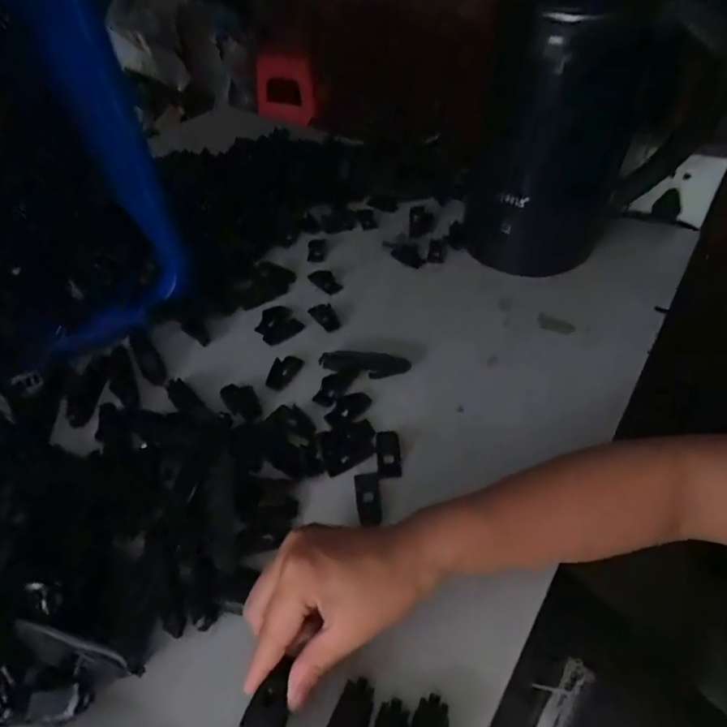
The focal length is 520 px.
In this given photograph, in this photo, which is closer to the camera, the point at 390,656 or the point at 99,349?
the point at 390,656

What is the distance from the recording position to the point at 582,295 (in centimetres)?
55.4

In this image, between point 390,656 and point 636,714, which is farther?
point 636,714

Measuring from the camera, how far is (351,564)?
28.8cm

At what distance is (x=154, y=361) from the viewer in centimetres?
49.9

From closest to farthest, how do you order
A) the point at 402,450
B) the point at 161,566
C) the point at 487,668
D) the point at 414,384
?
the point at 487,668 < the point at 161,566 < the point at 402,450 < the point at 414,384

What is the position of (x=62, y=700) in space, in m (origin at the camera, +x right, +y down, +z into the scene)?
(-0.161, 0.181, 0.281)

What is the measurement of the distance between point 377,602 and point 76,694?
0.169 meters

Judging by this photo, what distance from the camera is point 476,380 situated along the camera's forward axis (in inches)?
19.20

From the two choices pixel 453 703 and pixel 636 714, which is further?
pixel 636 714

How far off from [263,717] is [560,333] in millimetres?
429

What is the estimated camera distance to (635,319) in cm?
53.5

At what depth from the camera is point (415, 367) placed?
48.2 centimetres

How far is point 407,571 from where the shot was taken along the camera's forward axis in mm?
297

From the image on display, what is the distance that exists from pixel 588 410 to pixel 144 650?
0.371 meters

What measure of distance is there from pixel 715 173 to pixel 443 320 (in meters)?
0.368

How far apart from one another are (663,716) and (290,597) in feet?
0.968

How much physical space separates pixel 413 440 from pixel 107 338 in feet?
1.003

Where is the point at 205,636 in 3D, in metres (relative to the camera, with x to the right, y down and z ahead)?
(-0.098, 0.170, 0.326)

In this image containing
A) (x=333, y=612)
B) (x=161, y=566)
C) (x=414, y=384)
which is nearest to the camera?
(x=333, y=612)

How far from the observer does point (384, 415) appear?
17.37 inches

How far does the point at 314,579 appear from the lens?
280 mm

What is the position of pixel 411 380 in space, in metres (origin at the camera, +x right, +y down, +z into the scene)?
(0.043, 0.016, 0.471)
